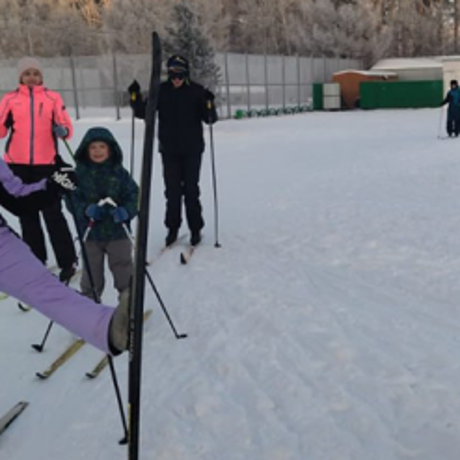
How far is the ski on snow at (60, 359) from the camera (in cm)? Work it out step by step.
Endpoints: (38, 378), (83, 340)
Actual size ≈ 40.2 cm
Apparent size = √((83 - 38)² + (378 - 340)²) = 59 px
Focal length ≈ 700 px
Depth = focal length × actual size / apparent size = 700 × 40.2 / 59 = 476.9 cm
